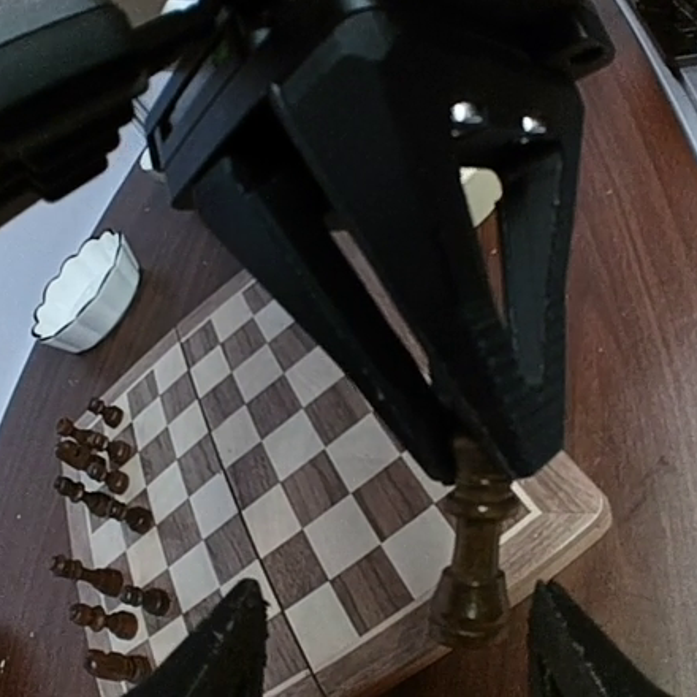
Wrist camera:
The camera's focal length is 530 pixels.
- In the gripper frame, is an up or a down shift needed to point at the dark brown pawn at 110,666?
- down
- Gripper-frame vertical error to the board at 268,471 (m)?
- down: 0.091 meters
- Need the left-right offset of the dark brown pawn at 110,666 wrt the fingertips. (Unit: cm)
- left: 14.5 centimeters
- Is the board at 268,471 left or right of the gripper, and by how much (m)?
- left: 0.069 meters
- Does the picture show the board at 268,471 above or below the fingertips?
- above
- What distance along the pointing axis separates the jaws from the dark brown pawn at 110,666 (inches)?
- 2.2 inches
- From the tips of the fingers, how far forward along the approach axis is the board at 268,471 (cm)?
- 15.1 centimeters
